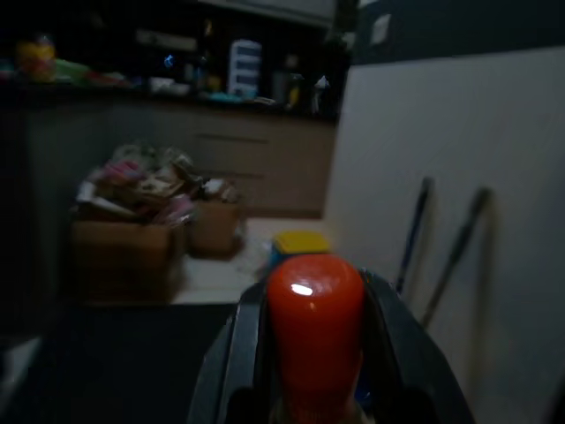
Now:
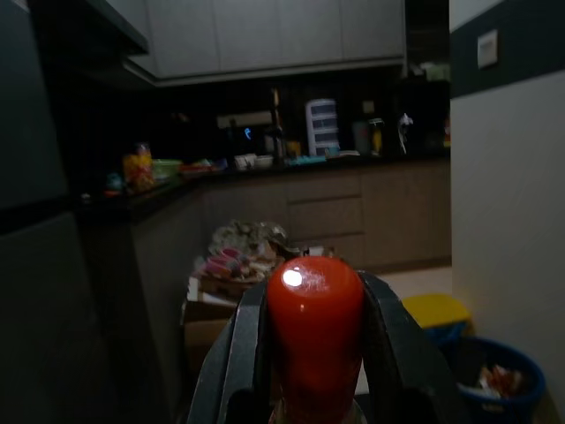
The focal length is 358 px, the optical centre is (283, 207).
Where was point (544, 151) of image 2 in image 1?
[398, 121]
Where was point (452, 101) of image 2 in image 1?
[350, 68]
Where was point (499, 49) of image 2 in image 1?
[389, 31]
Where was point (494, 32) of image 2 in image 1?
[388, 16]
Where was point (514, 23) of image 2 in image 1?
[401, 13]
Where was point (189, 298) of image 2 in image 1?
[81, 198]
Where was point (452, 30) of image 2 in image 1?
[362, 6]
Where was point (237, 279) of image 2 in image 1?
[135, 190]
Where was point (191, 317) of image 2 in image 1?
[83, 218]
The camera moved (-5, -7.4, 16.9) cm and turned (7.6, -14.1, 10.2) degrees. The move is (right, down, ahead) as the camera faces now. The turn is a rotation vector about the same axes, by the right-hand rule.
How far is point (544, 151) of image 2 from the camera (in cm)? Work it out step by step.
Match in image 1: (398, 121)
Lens distortion: small
With the camera's turn undone = (398, 121) rotated by (-7.6, 14.1, -10.2) degrees = (485, 134)
Disparity in x = 485 − 544 = -59 px
Pixels from centre = 485 − 283 = 202 px
Depth = (focal length × move right − pixels from centre × move ahead) / disparity = (358 × (-5) − 202 × 16.9) / (-59) = (-1790 − 3413.8) / (-59) = -5203.8 / (-59) = 88.2 cm
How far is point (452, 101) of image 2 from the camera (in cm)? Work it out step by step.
Match in image 1: (350, 68)
Lens distortion: small
With the camera's turn undone = (350, 68) rotated by (-7.6, 14.1, -10.2) degrees = (419, 95)
Disparity in x = 419 − 452 = -33 px
Pixels from centre = 419 − 283 = 136 px
Depth = (focal length × move right − pixels from centre × move ahead) / disparity = (358 × (-5) − 136 × 16.9) / (-33) = (-1790 − 2298.4) / (-33) = -4088.4 / (-33) = 123.9 cm
